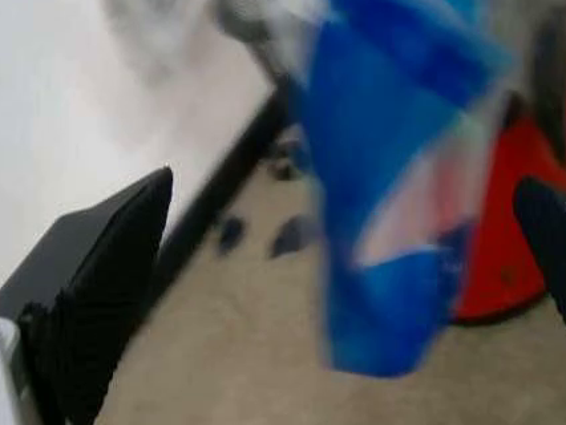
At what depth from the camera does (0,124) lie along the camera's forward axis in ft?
1.54

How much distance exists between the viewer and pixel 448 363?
35.3cm

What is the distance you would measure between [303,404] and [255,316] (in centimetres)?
11.4

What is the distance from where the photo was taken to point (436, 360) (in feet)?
1.18

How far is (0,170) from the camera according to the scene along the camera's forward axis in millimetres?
480

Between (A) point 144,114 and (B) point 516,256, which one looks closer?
(B) point 516,256

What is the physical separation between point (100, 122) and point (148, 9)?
0.13m

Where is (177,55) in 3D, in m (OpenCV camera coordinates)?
(-0.118, -0.133, 0.487)

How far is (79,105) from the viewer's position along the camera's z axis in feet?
1.66

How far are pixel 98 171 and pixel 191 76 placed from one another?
0.15 meters

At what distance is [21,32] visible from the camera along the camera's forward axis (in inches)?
18.17

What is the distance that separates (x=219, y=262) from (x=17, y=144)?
0.25m

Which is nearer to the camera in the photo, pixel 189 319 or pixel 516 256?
pixel 516 256

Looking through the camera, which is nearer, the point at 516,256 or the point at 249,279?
the point at 516,256

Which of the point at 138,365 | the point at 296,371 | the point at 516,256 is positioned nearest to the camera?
the point at 516,256

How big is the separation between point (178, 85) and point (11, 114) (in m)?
0.19

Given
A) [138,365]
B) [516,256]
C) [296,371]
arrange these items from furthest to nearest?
[138,365] → [296,371] → [516,256]

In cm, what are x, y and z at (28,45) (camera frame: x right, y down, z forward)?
(-27.0, -13.4, 46.7)

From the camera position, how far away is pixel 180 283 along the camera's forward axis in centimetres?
60.4

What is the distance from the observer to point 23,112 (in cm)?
47.9

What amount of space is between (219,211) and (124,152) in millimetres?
148

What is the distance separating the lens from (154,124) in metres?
0.56

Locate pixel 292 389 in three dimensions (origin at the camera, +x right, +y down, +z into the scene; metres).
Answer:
(0.011, 0.127, 0.420)
